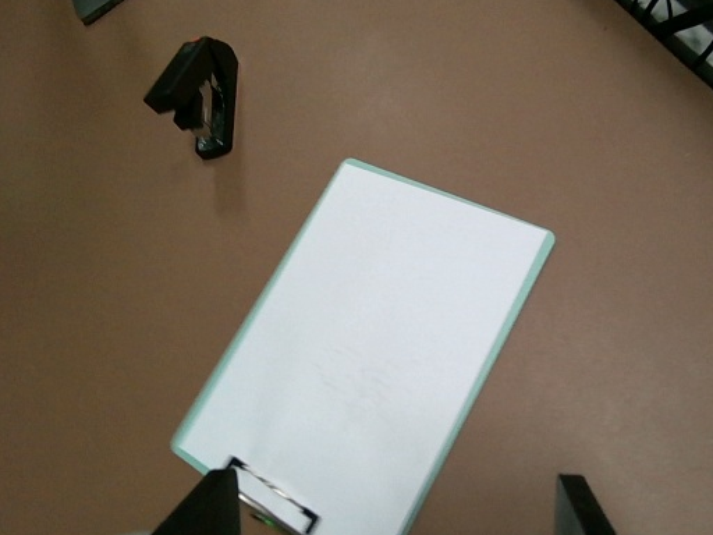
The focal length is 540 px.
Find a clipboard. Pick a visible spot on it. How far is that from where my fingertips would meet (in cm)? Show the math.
Where the fingertips would meet: at (402, 485), depth: about 16.4 cm
Clipboard: at (365, 369), depth: about 44.2 cm
Forward = object depth - fingertip depth = 44.2 - 16.4 = 27.8 cm
Right of the fingertips: about -4.8 cm
Down from the fingertips: about 0.6 cm
Straight-line distance = sqrt(forward^2 + right^2 + down^2) = sqrt(27.8^2 + (-4.8)^2 + 0.6^2) = 28.2 cm
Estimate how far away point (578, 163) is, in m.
0.46
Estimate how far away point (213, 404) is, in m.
0.47
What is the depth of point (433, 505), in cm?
39.3
